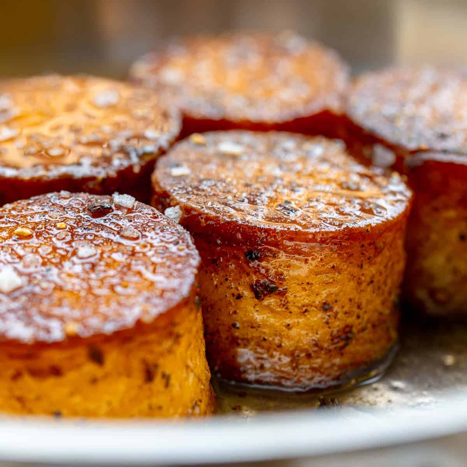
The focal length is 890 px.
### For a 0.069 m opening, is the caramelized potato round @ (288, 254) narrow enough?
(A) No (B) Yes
B

